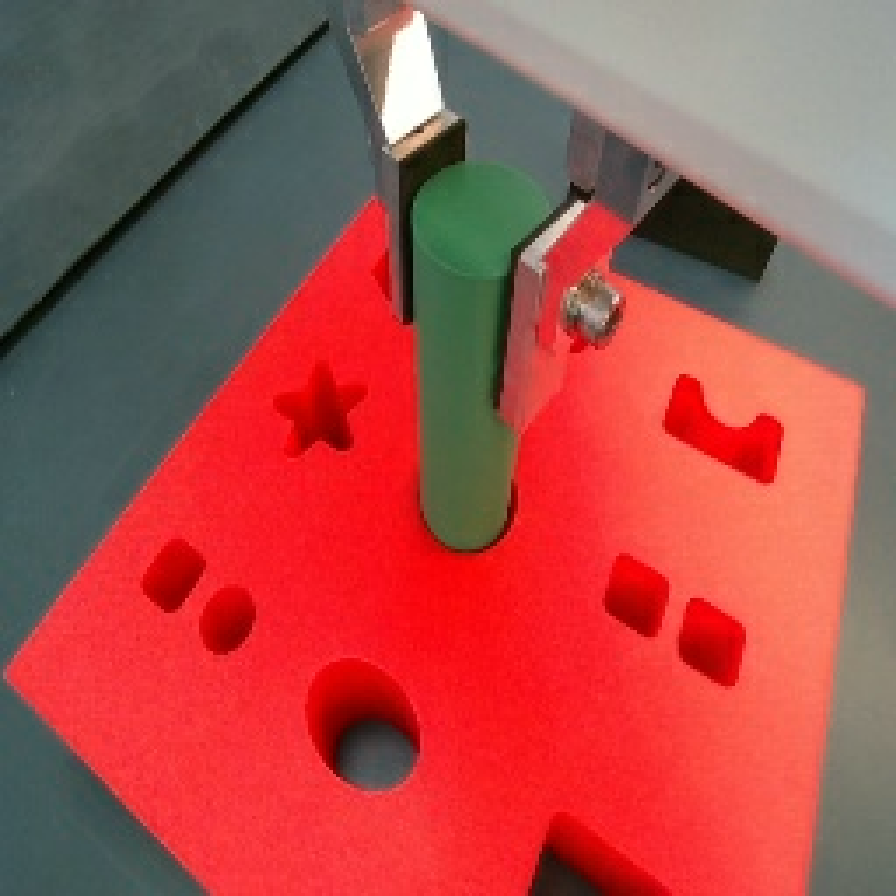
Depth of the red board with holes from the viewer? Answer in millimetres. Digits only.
173
